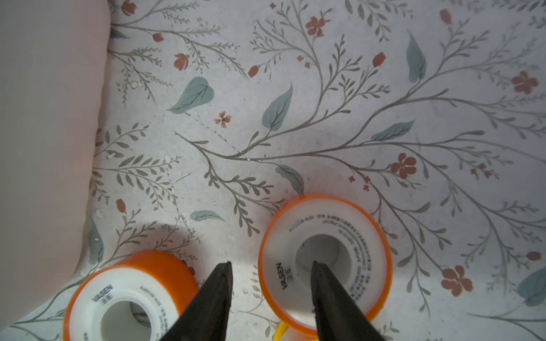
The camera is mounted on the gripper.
the orange roll seen at 364,251 range from camera	99 mm.
the orange roll seen at 364,251 left/right of gripper	Right.
the orange roll seen at 364,251 offset above or below gripper aim (wrist camera)	Up by 7 mm.
